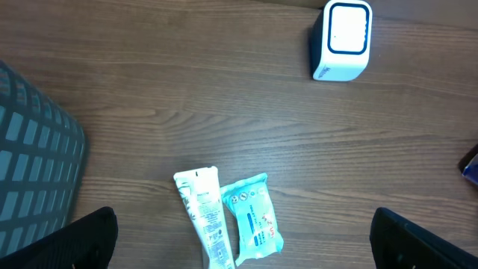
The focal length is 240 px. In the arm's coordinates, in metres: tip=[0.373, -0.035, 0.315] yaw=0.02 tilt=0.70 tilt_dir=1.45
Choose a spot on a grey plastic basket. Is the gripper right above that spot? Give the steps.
Grey plastic basket: pixel (43, 141)
Where the gripper would land: (216, 200)
Offset right in the image ≈ -0.196 m
Offset up in the image ≈ 0.063 m
Image right, in the arm's axes = (cos(yaw), sin(yaw)) = (cos(0.02), sin(0.02)) = (1.000, 0.020)
Image up, in the arm's axes = (-sin(yaw), cos(yaw)) = (-0.020, 1.000)
Move = offset right · image right + offset up · image up = -0.196 · (1.000, 0.020) + 0.063 · (-0.020, 1.000) = (-0.197, 0.059) m
New position = tip + move = (0.373, -0.035) + (-0.197, 0.059) = (0.176, 0.024) m
Length of the move = √((-0.197)² + 0.059²) = 0.206 m
Lined up (within 0.02 m)? 0.206 ≥ 0.02, so no
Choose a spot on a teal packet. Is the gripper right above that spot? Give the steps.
Teal packet: pixel (246, 198)
Where the gripper would land: (216, 200)
Offset right in the image ≈ 0.049 m
Offset up in the image ≈ 0.003 m
Image right, in the arm's axes = (cos(yaw), sin(yaw)) = (cos(0.02), sin(0.02)) = (1.000, 0.020)
Image up, in the arm's axes = (-sin(yaw), cos(yaw)) = (-0.020, 1.000)
Move = offset right · image right + offset up · image up = 0.049 · (1.000, 0.020) + 0.003 · (-0.020, 1.000) = (0.049, 0.004) m
New position = tip + move = (0.373, -0.035) + (0.049, 0.004) = (0.422, -0.031) m
Length of the move = √(0.049² + 0.004²) = 0.049 m
Lined up (within 0.02 m)? 0.049 ≥ 0.02, so no
